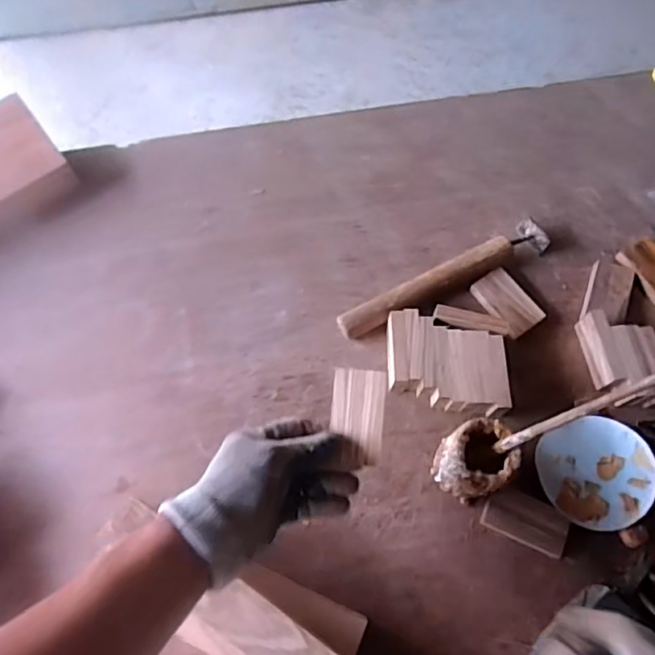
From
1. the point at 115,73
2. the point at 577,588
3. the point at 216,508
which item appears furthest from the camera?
the point at 115,73

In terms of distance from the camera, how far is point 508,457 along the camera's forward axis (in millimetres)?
539

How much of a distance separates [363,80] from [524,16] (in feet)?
1.68

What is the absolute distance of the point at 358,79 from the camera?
177.5 cm

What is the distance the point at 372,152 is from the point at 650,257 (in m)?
0.36

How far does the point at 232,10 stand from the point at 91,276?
4.604 feet

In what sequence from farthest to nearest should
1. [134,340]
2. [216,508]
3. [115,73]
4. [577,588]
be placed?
[115,73] > [134,340] > [577,588] > [216,508]

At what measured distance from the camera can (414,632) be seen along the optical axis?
560 millimetres

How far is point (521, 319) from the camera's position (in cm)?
67.2

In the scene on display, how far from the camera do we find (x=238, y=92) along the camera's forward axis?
1722 mm

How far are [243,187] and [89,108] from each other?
1247mm

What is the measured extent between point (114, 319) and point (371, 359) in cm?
30.4

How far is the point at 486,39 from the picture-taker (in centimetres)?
176.0

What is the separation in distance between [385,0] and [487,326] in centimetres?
153.9

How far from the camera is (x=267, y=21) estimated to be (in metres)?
1.76

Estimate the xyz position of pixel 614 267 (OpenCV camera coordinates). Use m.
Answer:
(0.351, -0.073, 0.704)

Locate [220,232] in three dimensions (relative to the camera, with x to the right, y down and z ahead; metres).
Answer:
(-0.133, -0.118, 0.714)

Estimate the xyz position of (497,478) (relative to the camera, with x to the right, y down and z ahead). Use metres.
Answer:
(0.156, 0.139, 0.530)

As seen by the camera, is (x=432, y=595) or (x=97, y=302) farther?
(x=97, y=302)

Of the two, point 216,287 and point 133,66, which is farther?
point 133,66

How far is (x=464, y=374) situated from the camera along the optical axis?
2.022ft

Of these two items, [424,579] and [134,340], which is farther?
[134,340]

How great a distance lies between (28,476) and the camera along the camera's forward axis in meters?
0.60
